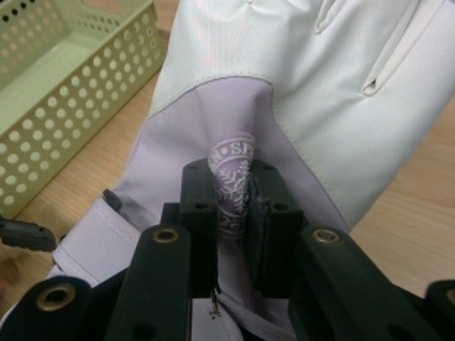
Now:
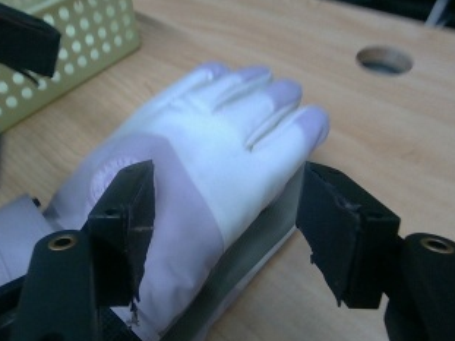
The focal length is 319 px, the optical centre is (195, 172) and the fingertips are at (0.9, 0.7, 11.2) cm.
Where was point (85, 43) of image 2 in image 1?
[115, 80]
